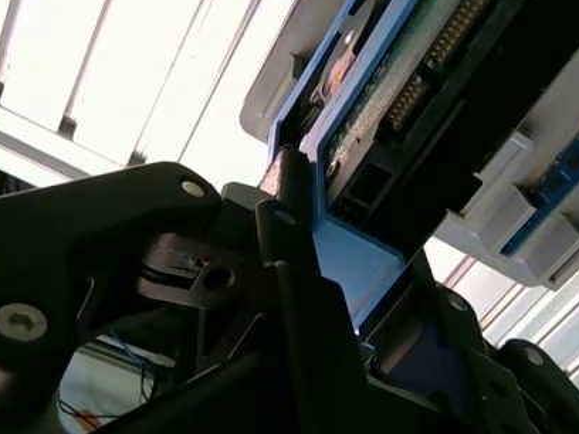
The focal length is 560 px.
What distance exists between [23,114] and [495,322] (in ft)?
1.009

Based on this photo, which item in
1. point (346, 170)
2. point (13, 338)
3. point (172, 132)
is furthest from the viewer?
point (172, 132)

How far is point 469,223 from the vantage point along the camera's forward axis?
1.023 ft

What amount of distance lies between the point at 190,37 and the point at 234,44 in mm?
22

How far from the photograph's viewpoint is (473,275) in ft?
1.124

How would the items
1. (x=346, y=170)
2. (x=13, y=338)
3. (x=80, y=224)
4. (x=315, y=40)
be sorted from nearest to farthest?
(x=13, y=338), (x=80, y=224), (x=346, y=170), (x=315, y=40)

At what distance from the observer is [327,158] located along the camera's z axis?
15.2 cm

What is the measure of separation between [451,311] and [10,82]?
267 millimetres

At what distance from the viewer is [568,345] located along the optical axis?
36.7 centimetres

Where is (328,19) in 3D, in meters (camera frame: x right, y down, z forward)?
(0.018, -0.093, 0.269)

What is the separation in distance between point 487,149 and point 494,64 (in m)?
0.018

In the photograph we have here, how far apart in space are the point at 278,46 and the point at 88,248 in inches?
8.34

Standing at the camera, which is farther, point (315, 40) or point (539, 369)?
point (315, 40)

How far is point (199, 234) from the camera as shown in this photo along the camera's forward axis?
10.8 cm

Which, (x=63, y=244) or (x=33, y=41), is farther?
(x=33, y=41)

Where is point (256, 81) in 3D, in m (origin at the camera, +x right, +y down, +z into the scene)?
(-0.017, -0.068, 0.287)

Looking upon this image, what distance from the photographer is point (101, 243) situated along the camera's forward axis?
0.090 m

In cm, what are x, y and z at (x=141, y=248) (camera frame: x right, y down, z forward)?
(-2.7, 0.6, 10.1)

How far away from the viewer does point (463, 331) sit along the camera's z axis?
4.41 inches

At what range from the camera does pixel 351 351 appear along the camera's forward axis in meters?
0.084

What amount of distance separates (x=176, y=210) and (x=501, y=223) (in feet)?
0.795

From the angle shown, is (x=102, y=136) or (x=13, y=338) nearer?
(x=13, y=338)

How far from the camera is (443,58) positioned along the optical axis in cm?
11.9
